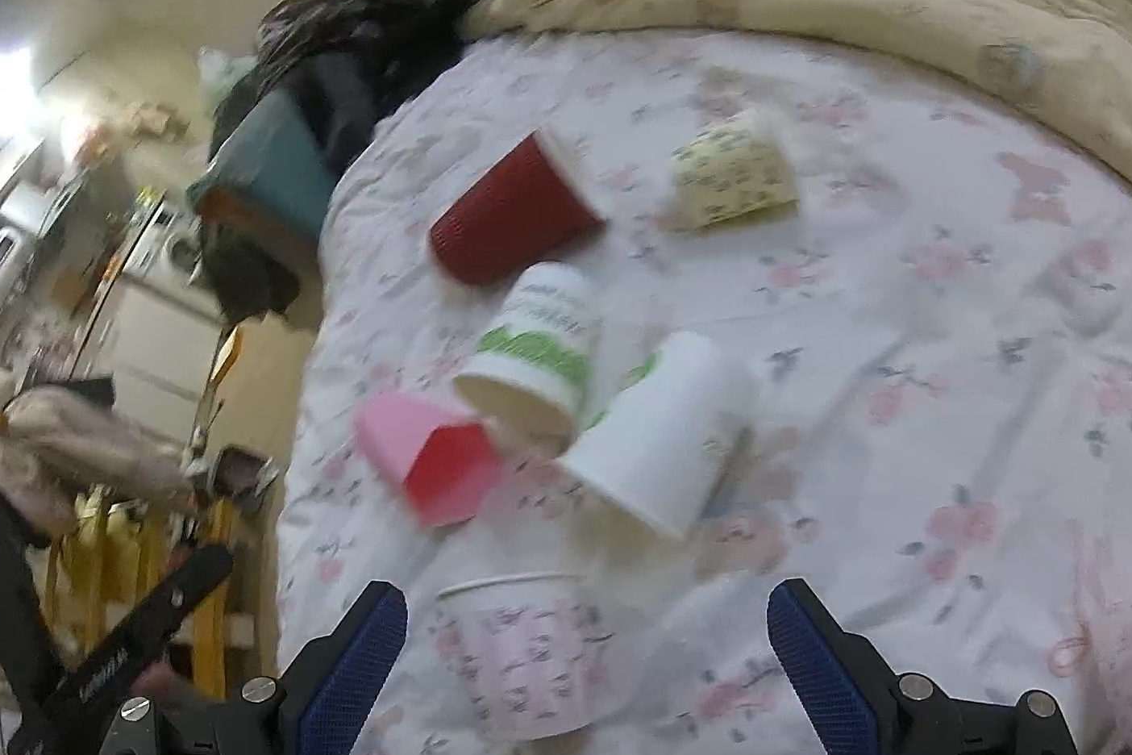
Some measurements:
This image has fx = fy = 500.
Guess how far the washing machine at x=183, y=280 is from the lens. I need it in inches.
75.4 in
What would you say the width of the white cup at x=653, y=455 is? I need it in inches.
2.2 in
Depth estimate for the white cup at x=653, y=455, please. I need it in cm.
19.7 cm
